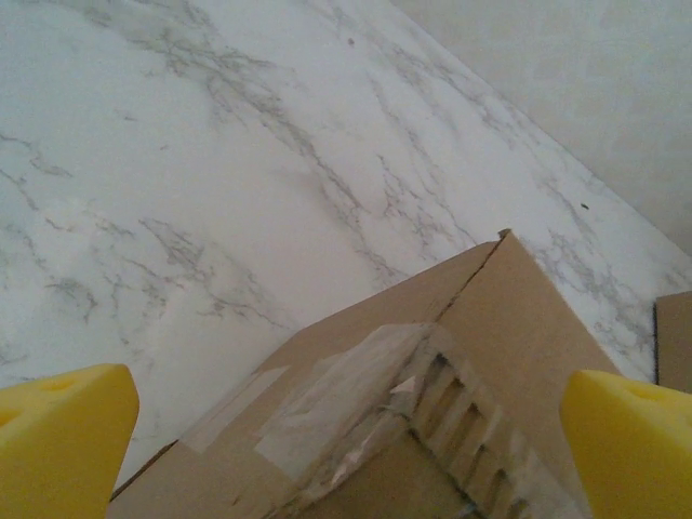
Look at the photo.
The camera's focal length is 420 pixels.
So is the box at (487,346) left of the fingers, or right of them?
Right, as far as I can tell.
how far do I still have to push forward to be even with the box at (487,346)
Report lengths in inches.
It's 0.4 inches.
